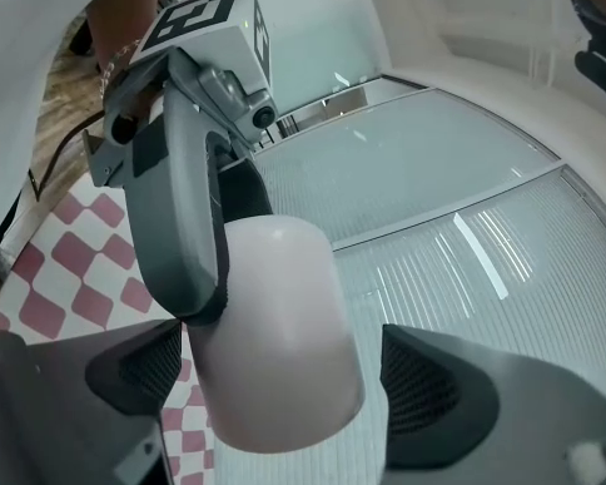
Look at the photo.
Please verify whether the lens is less than 300 centimeters from the spot at pixel (314, 79). Reply YES or NO.
YES
Estimate the distance from the camera to the spot at pixel (124, 243).
40.1 centimeters
the depth at the spot at pixel (451, 212)?
62.7 centimeters
Can you tell if the spot at pixel (435, 241) is more than 200 centimeters away from the camera? Reply YES or NO.
NO
